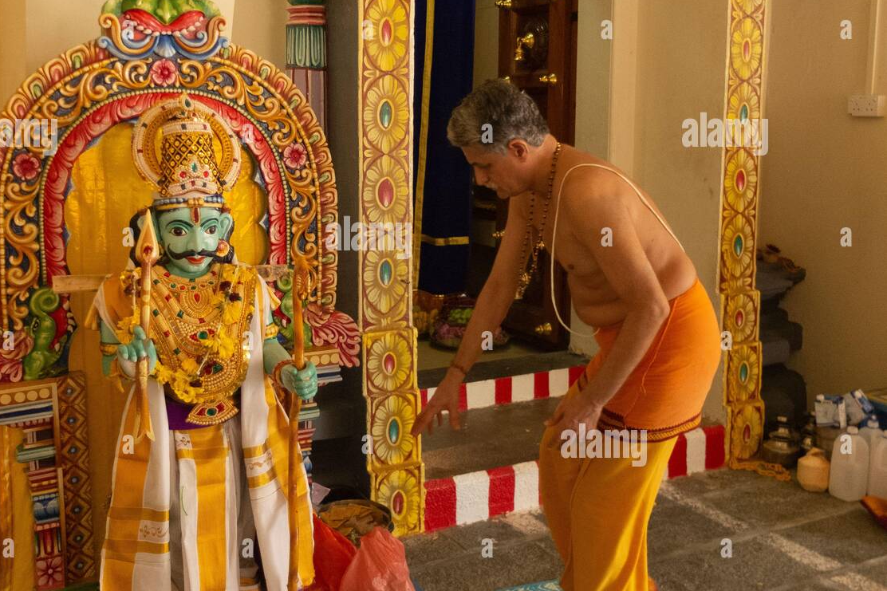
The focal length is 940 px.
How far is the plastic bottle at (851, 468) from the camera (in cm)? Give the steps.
Edges: (852, 427), (847, 501)
Actual size ≈ 34.1 cm
Size in the image = √((852 - 847)² + (501 - 427)²) = 74 px
Depth = focal length · actual size / size in the image = 940 · 34.1 / 74 = 433.2 cm
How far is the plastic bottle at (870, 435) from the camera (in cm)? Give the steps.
Edges: (859, 427), (873, 449)
Actual size ≈ 11.9 cm
Size in the image = √((873 - 859)² + (449 - 427)²) = 26 px
Depth = focal length · actual size / size in the image = 940 · 11.9 / 26 = 430.2 cm
